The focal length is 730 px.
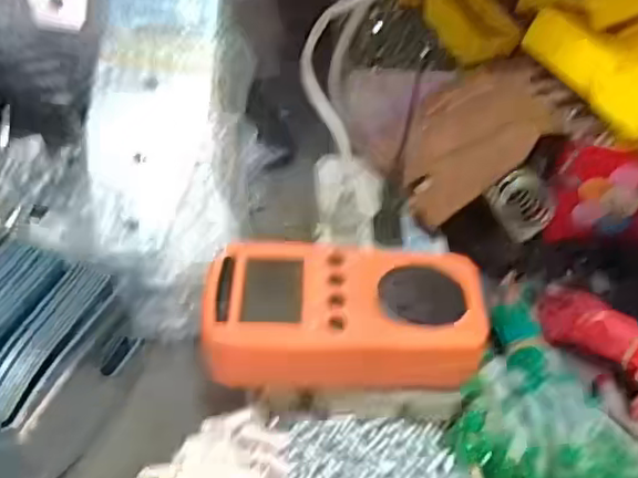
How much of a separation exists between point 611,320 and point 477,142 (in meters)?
0.123

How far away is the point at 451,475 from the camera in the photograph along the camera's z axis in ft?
1.100

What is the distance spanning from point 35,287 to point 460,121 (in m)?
0.251

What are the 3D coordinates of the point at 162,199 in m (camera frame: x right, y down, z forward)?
(-0.076, -0.019, 0.357)

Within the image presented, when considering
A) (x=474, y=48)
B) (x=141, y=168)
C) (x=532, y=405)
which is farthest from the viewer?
(x=474, y=48)

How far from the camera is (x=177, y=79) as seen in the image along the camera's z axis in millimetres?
373

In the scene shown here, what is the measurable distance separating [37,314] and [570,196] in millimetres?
304

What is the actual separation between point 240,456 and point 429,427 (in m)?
0.090

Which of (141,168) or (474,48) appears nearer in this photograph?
(141,168)

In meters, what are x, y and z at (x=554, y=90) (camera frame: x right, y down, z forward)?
(0.145, -0.092, 0.452)

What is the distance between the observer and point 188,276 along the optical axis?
1.224 ft

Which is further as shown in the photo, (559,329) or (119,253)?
(559,329)

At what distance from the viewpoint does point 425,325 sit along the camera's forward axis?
0.331 metres

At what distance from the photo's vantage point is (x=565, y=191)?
17.27 inches

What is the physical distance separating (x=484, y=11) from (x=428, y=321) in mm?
282

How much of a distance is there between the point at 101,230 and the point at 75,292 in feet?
0.106

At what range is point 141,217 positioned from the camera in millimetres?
354

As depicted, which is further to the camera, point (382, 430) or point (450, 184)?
point (450, 184)

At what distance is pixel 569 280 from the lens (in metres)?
0.449

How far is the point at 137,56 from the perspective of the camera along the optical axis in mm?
377

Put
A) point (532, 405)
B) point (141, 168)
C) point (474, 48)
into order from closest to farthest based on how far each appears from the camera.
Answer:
point (532, 405), point (141, 168), point (474, 48)

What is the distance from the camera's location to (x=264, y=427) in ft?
1.145

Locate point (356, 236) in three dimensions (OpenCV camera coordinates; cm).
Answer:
(2.1, -0.2, 42.4)
